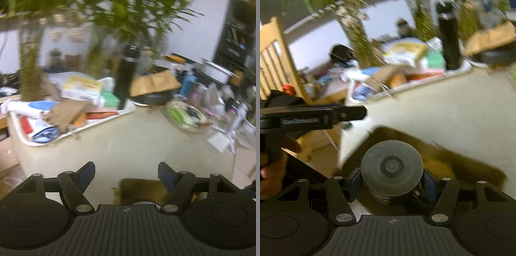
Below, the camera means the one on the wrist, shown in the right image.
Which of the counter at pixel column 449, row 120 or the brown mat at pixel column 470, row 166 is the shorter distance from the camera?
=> I'd say the brown mat.
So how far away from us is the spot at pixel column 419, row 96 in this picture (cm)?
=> The spot at pixel column 419, row 96 sits about 45.7 cm away.
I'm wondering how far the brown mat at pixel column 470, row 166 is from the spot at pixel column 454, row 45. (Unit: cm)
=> Estimated: 40.3 cm.
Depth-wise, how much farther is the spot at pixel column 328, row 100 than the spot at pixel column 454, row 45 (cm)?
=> 43.2 cm behind.
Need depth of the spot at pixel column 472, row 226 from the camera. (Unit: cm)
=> It's 4.7 cm away.
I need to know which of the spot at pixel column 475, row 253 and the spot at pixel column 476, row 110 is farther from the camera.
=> The spot at pixel column 476, row 110 is further away.
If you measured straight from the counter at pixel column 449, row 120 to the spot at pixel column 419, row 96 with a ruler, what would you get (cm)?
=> I get 13.2 cm.
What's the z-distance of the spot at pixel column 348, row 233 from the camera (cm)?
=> It's 4.6 cm away.
